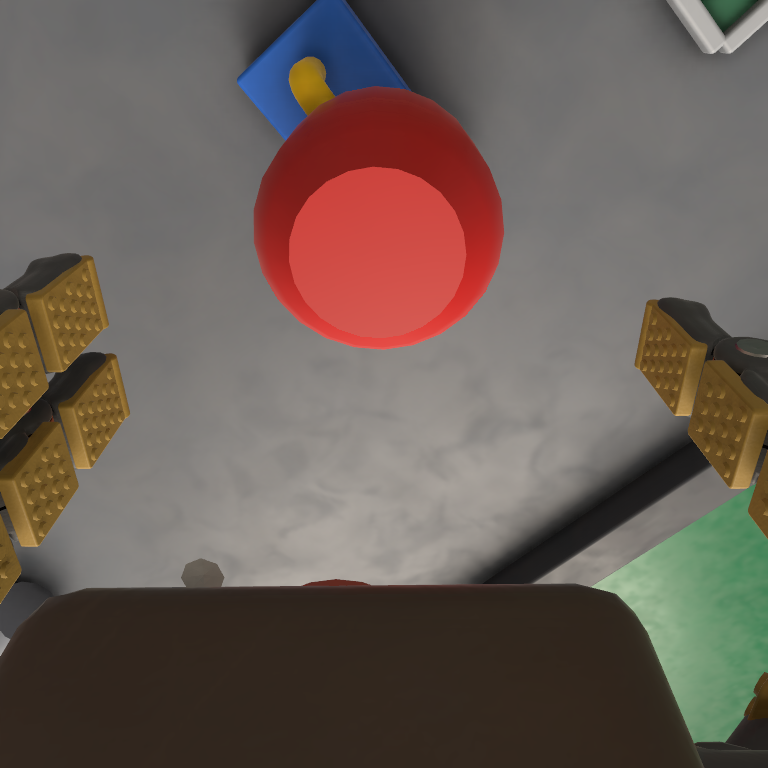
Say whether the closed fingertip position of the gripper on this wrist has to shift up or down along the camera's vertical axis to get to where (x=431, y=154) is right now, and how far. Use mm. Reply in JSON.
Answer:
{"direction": "up", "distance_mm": 52}

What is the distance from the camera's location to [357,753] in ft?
0.085

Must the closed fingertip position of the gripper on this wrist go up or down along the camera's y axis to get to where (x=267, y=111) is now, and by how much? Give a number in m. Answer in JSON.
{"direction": "up", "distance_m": 0.099}

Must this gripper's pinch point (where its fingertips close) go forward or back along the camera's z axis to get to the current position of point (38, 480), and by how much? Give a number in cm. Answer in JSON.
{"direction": "back", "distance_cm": 3.5}

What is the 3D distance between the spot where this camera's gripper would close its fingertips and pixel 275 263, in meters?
0.053

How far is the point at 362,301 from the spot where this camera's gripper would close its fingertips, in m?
0.036

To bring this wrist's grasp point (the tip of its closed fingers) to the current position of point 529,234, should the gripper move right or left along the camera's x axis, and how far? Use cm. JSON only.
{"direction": "right", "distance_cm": 7.3}

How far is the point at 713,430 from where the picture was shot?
0.132 m

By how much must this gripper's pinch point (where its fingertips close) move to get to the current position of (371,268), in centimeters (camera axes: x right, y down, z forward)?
(-0.2, -2.1, 2.8)

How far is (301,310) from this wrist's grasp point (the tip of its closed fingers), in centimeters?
5.0

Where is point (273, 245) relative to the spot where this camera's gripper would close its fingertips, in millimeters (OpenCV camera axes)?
(-31, -29, 32)

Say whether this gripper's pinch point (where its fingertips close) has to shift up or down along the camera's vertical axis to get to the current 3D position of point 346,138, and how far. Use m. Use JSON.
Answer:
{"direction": "up", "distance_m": 0.056}

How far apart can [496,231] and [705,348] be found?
0.083 metres

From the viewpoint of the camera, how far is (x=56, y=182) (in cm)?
31.5

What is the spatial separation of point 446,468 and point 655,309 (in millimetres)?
249

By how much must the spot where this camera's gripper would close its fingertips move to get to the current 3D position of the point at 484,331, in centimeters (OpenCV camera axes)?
(5.5, -1.5, 18.3)

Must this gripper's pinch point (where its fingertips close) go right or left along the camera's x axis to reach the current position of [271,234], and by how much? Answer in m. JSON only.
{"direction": "left", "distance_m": 0.032}

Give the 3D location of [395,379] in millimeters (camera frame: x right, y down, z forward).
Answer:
(6, -2, 366)

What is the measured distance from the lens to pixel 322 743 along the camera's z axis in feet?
0.086

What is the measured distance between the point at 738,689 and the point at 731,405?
213.8 cm
